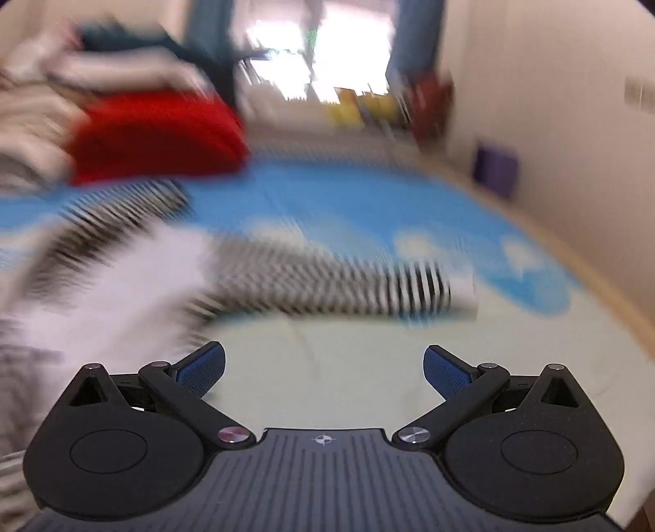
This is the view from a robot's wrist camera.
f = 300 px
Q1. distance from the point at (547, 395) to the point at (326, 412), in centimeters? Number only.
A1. 22.8

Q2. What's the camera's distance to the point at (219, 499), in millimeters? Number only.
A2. 38

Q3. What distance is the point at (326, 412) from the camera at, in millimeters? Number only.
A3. 267

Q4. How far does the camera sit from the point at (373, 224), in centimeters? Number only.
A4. 66.7

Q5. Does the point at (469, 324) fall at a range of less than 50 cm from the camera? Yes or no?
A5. yes

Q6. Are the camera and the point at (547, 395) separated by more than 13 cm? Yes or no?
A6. no

